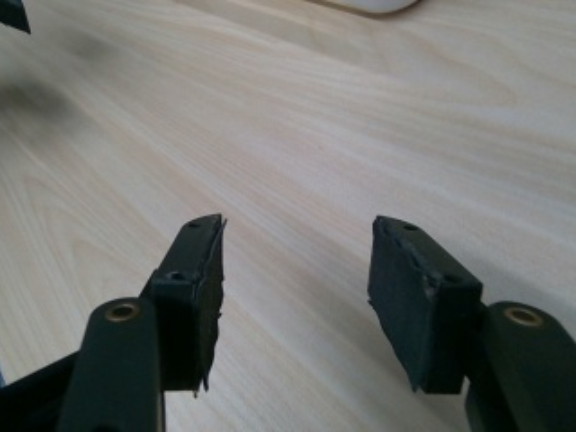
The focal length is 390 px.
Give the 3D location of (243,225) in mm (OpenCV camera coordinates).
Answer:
(-20, 4, 177)

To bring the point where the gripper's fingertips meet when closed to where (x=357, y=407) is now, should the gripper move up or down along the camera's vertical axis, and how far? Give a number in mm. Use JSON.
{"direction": "down", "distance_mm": 57}

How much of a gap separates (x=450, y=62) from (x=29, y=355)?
24.5cm

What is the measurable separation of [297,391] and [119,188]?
14.9cm

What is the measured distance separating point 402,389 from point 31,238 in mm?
220

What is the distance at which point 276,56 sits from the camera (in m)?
0.220

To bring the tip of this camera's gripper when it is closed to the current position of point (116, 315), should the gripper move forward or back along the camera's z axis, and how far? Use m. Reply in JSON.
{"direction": "back", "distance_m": 0.049}

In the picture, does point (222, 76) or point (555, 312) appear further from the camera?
point (222, 76)

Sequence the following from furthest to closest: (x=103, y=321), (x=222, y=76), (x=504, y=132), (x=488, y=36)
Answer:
(x=222, y=76)
(x=488, y=36)
(x=504, y=132)
(x=103, y=321)

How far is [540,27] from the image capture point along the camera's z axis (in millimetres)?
171

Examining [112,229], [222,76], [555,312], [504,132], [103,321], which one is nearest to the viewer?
[103,321]

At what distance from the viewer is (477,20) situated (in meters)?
0.183

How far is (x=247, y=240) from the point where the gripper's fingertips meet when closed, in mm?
64

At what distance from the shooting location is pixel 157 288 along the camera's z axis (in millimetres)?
68

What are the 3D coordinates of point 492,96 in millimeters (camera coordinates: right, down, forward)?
(82, -49, 164)

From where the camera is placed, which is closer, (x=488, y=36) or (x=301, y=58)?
(x=488, y=36)

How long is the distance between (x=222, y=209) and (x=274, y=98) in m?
0.067

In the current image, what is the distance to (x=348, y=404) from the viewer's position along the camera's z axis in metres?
0.132

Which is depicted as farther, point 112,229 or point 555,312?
point 112,229

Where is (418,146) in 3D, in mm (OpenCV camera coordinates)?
(53, -29, 165)

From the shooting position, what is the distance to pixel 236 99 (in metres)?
0.215

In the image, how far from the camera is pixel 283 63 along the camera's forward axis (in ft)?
0.705

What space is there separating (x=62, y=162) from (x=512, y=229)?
0.835 feet

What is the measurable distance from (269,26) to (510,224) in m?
0.174

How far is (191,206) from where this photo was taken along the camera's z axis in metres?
0.193

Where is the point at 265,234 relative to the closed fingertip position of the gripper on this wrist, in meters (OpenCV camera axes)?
(-0.010, 0.002, 0.059)

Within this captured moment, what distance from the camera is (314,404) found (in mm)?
135
